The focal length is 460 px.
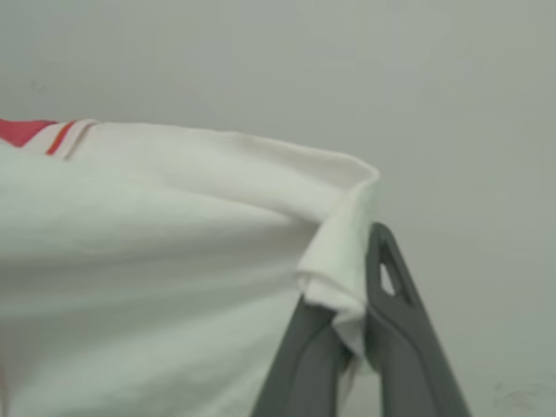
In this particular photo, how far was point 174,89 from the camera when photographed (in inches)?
21.17

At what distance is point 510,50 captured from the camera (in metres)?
0.43

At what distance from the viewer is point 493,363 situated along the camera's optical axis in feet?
1.86

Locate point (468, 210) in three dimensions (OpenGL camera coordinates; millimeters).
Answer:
(222, -2, -504)

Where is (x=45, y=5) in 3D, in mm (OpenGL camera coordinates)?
(-254, 224, -539)

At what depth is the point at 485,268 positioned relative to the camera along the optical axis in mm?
524

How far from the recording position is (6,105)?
597 millimetres

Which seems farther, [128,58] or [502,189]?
[128,58]

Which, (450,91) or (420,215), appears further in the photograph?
(420,215)

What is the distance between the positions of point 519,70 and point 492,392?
1.407 feet

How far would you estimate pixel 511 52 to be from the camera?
435 mm

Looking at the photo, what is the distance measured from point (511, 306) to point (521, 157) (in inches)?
7.64

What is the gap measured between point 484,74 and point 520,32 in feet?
0.17

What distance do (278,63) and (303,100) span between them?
4.7 centimetres

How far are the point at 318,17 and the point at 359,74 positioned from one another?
2.83 inches

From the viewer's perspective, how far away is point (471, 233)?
0.51m

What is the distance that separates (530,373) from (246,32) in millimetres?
558

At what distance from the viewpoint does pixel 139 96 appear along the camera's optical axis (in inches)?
21.68

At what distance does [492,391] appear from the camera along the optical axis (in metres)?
0.58

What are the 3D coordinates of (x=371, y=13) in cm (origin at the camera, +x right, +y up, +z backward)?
(9.6, 20.2, -45.7)
